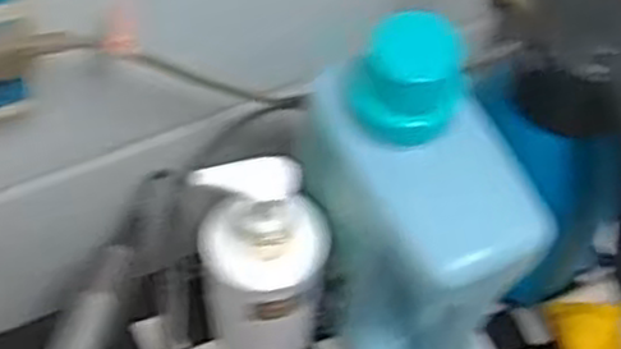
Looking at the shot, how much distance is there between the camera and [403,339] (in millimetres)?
654

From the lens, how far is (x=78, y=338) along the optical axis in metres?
0.668

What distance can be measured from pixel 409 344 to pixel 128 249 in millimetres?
221

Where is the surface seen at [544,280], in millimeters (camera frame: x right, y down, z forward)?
(173, 79, 724)

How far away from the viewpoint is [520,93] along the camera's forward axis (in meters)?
0.582

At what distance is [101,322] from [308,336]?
0.154 meters

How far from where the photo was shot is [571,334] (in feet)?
2.259

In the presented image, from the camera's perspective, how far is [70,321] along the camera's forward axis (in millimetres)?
674

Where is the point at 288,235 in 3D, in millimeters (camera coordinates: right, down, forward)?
(-14, 37, 583)

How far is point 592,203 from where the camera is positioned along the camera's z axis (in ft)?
2.003

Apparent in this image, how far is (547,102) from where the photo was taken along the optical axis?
574mm

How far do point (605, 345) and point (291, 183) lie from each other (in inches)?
11.36

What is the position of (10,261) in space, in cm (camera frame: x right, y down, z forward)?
(-25.1, 7.2, 78.4)

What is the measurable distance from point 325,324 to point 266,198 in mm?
198

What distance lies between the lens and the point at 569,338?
69.0cm

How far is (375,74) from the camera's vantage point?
524mm
